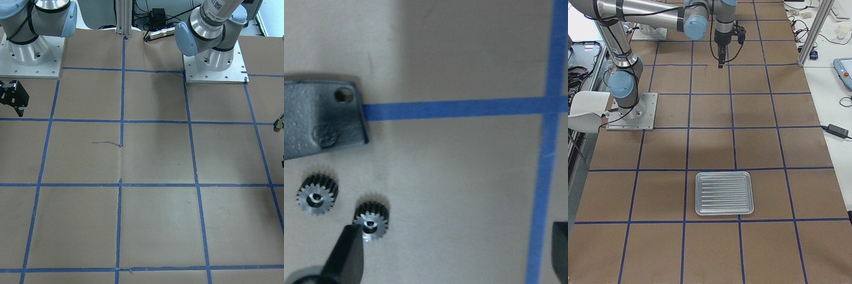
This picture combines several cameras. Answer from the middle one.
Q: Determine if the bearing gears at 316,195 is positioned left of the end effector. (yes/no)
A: Yes.
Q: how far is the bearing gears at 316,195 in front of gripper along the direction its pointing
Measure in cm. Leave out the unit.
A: 3
